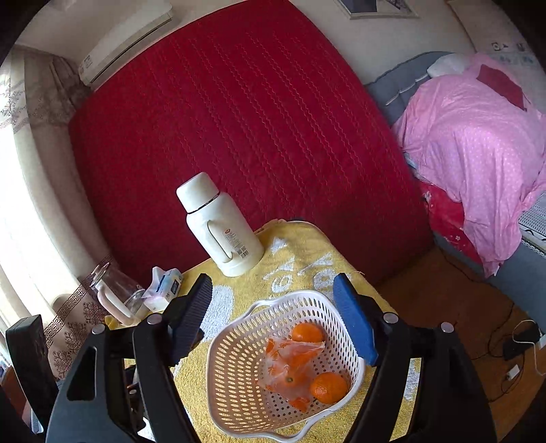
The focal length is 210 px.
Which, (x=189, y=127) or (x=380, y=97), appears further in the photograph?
(x=380, y=97)

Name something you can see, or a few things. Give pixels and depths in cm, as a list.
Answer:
- basket [232, 368]: 22.2 cm

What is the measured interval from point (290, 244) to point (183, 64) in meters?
1.12

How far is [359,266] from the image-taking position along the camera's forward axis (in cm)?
101.9

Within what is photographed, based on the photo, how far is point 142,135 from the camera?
35.73 inches

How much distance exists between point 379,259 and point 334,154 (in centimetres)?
60.2

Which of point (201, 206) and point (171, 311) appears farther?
point (201, 206)

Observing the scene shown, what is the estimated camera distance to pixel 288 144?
3.072ft

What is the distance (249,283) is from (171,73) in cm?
116.5

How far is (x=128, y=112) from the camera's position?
87.6 centimetres

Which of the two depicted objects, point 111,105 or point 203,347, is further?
point 111,105

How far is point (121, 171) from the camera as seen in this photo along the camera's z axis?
937mm

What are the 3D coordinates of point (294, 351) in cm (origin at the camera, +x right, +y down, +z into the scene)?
(2.6, 14.0, 19.7)

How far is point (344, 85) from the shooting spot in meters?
0.87

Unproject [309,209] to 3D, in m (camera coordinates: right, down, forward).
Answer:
(0.182, -0.067, 0.976)

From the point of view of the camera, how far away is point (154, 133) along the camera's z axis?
91.0 cm

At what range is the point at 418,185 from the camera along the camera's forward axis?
37.88 inches

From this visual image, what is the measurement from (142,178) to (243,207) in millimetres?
574
